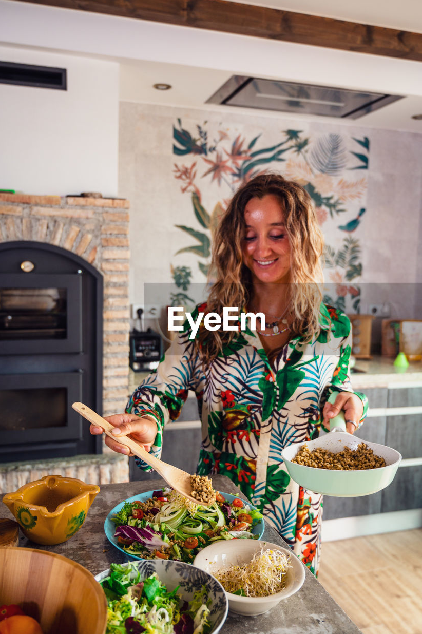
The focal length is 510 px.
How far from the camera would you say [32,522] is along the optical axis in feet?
2.81

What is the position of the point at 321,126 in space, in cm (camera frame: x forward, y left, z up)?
(329, -71, 123)

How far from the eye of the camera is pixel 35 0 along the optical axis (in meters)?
2.06

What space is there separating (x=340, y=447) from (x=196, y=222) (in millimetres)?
2215

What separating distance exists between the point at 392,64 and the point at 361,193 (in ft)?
2.99

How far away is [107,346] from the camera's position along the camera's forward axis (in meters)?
2.43

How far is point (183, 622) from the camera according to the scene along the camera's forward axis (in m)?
0.66

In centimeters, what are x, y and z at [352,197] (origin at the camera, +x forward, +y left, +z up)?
(339, -94, 80)

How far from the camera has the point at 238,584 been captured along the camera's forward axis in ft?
2.52

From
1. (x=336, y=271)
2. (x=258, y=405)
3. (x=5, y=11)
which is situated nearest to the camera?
(x=258, y=405)

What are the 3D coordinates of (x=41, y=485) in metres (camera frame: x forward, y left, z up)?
(0.94, 0.31, -0.31)

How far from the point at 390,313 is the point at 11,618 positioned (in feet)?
11.0

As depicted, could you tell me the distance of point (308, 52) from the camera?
2.52 m

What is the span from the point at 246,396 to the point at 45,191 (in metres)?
1.52

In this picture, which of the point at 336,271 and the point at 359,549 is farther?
the point at 336,271

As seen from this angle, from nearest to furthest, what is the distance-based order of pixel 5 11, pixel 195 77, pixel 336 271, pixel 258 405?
1. pixel 258 405
2. pixel 5 11
3. pixel 195 77
4. pixel 336 271

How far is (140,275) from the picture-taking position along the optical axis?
3.03m

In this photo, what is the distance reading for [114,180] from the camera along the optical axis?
2450 mm

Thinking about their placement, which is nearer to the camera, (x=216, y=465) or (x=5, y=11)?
(x=216, y=465)

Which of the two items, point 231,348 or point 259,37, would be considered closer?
point 231,348

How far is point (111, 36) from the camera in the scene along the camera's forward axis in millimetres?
2271

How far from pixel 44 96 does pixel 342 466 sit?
212 cm

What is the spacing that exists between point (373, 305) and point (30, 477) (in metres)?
2.43
